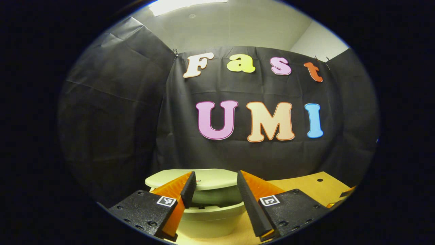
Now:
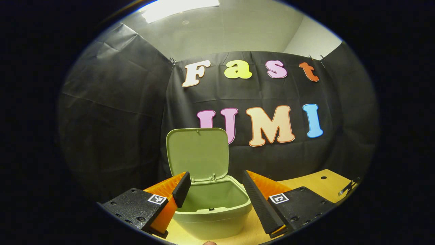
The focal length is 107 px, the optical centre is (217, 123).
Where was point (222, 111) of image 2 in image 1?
[222, 103]
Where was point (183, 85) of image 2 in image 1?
[184, 75]
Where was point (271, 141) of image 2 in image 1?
[270, 137]
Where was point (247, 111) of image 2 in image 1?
[248, 105]
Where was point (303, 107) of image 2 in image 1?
[306, 105]
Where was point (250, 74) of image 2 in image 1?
[253, 68]
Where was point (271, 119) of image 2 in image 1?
[272, 115]
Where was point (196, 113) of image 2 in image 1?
[195, 103]
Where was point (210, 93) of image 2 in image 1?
[210, 84]
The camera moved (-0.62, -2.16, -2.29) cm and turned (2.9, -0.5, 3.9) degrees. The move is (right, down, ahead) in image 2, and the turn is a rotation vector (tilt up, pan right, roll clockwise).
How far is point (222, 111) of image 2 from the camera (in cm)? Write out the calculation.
Same point in image 1: (222, 103)
Lens distortion: small
With the camera's turn undone = (222, 103) rotated by (-2.9, 0.5, -3.9) degrees = (222, 108)
Shift in y = 108 - 111 = -3 px, too small to triangulate
Depth by eye ≈ 75.5 cm
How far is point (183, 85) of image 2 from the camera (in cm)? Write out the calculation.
Same point in image 1: (184, 75)
Lens distortion: too large to triangulate
Depth by eye ≈ 87.5 cm
